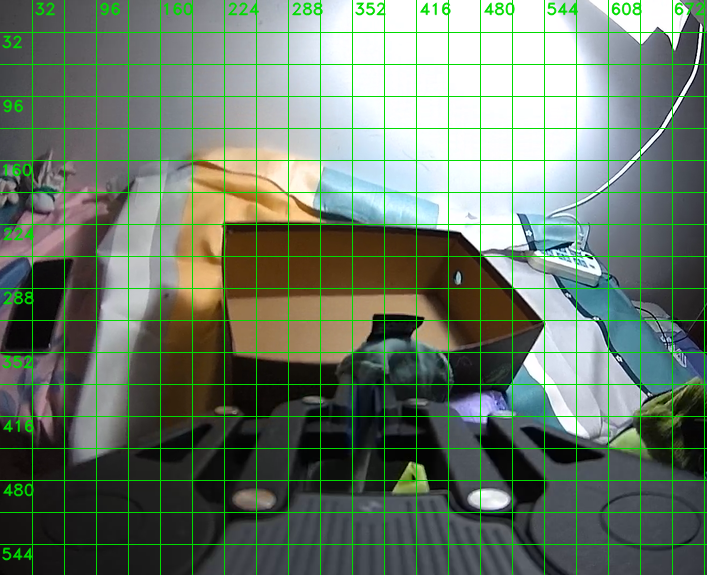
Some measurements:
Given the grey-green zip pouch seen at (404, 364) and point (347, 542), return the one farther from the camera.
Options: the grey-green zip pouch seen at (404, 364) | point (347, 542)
the grey-green zip pouch seen at (404, 364)
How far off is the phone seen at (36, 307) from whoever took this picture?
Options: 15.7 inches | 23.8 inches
15.7 inches
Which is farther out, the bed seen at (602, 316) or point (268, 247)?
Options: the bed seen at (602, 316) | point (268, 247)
the bed seen at (602, 316)
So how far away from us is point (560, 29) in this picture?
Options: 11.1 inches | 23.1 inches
23.1 inches
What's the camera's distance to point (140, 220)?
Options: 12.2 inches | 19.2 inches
19.2 inches
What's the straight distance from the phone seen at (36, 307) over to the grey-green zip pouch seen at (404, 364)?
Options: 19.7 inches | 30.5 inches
19.7 inches
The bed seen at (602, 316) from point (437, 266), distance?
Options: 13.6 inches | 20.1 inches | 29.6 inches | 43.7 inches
13.6 inches
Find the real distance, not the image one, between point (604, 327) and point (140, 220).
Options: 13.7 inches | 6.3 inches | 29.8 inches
29.8 inches
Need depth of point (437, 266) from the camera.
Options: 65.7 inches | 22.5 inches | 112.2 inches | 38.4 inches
22.5 inches
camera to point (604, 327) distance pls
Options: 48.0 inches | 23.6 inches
23.6 inches
